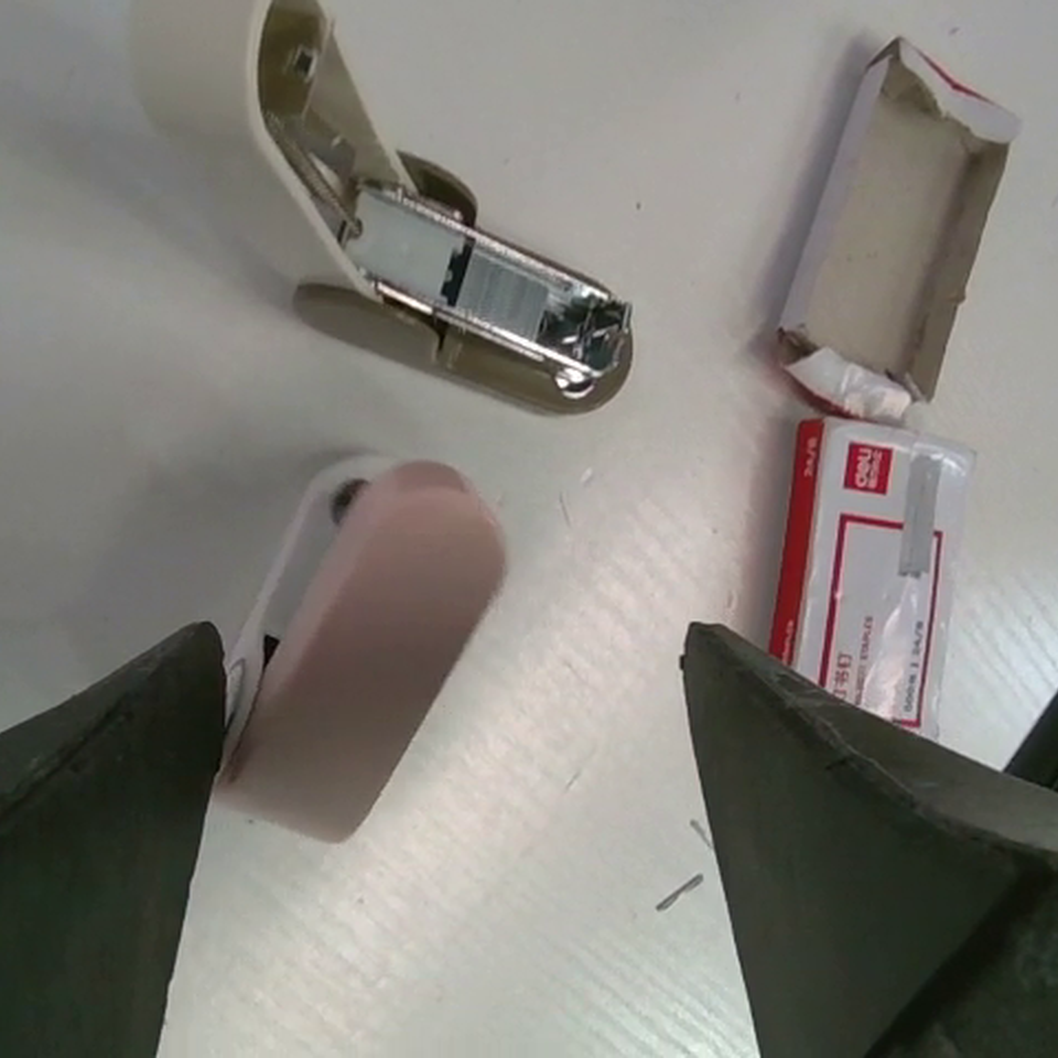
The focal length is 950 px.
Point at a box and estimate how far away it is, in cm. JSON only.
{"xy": [878, 479], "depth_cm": 19.9}
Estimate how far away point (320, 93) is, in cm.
12.8
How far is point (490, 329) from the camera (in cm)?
16.7
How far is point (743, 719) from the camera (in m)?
0.118
